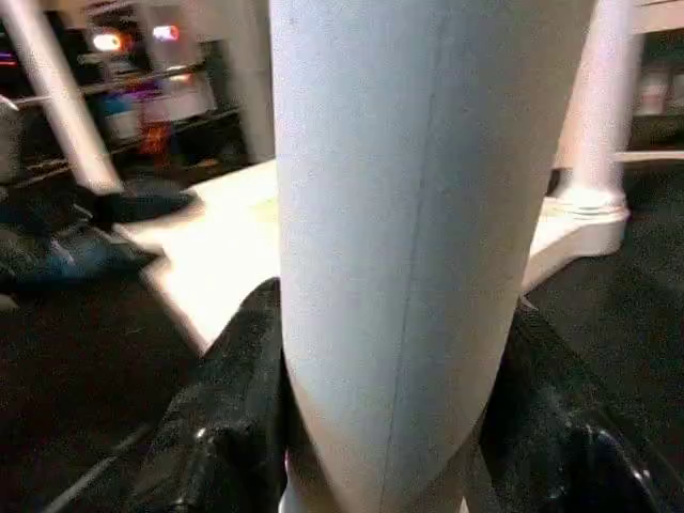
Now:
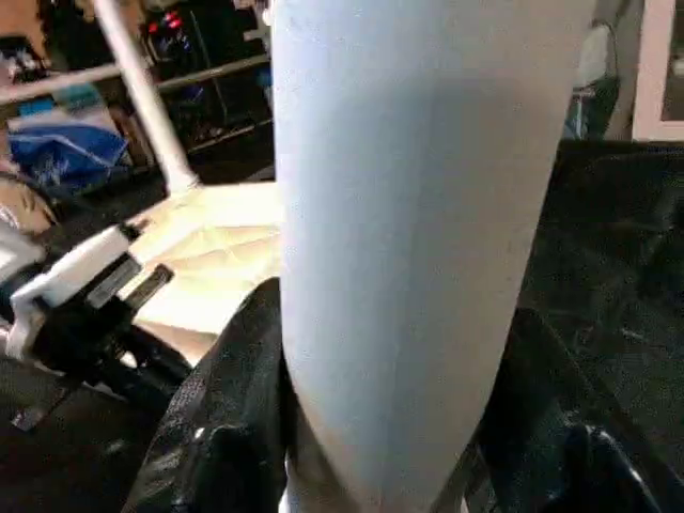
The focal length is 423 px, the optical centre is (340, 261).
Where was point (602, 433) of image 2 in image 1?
on the gripper
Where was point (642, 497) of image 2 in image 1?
on the gripper
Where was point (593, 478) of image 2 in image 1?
on the gripper
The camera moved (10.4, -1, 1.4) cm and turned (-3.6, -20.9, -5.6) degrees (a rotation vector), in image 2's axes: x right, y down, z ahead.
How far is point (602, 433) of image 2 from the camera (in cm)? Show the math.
Same point in image 1: it moves with the camera, so can't triangulate
Depth ~ 5.4 cm
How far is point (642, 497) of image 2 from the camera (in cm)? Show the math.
Same point in image 1: it moves with the camera, so can't triangulate
Depth ~ 5.0 cm
